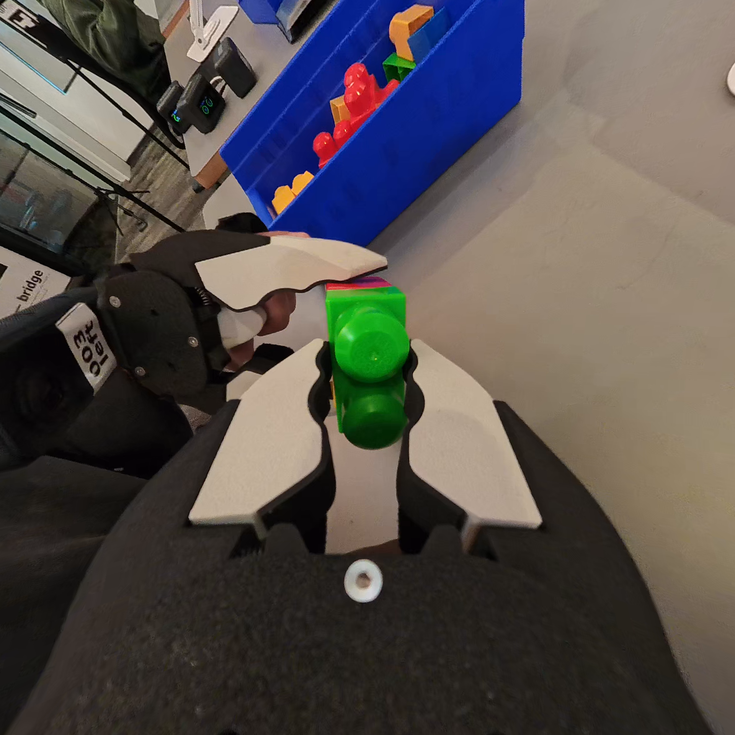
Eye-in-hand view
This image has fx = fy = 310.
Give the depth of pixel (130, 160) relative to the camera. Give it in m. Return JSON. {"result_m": 3.993}
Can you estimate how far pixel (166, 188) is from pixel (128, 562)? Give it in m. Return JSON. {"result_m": 3.982}
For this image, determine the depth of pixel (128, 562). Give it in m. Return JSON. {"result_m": 0.055}
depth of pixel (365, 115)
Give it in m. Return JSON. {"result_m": 0.332}
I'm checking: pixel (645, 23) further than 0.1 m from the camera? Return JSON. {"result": true}
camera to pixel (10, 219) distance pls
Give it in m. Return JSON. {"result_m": 3.261}
